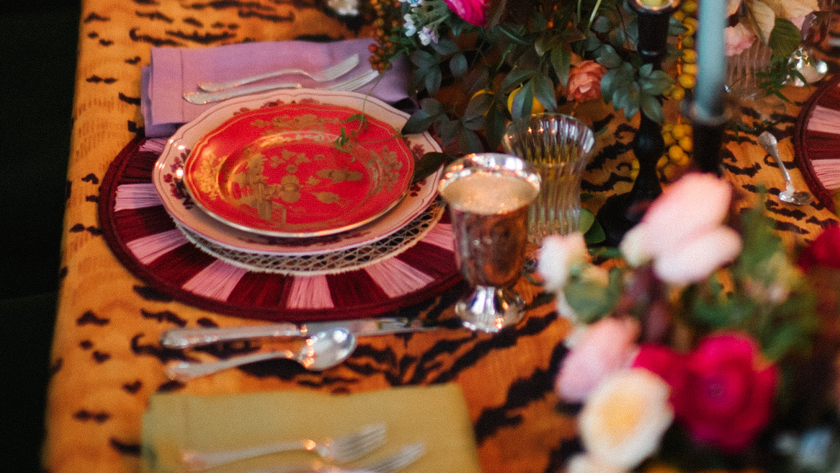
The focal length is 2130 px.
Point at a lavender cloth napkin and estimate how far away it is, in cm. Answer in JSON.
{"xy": [243, 64], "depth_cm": 234.9}
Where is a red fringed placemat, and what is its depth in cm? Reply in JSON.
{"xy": [246, 285], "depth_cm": 202.1}
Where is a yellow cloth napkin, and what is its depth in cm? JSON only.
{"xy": [298, 423], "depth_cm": 184.4}
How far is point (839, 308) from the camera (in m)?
1.657
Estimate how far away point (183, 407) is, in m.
1.850
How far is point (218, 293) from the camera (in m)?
2.005
